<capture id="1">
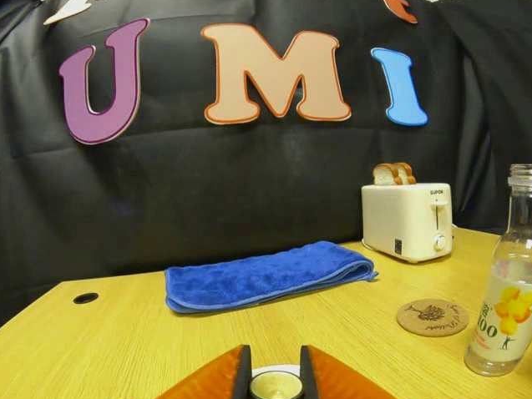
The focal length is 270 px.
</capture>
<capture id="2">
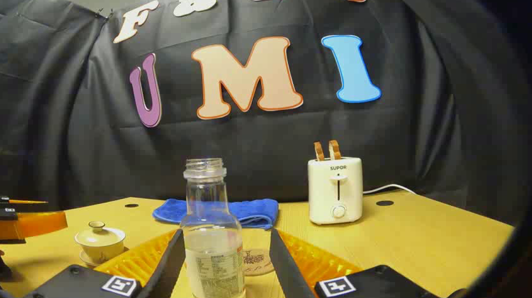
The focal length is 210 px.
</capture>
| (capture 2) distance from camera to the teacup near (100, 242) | 8 in |
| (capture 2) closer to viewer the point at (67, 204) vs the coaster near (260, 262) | the coaster near (260, 262) |
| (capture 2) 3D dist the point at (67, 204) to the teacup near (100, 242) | 39 in |
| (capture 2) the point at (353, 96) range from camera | 24 in |
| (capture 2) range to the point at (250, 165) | 27 in |
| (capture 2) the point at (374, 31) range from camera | 23 in |
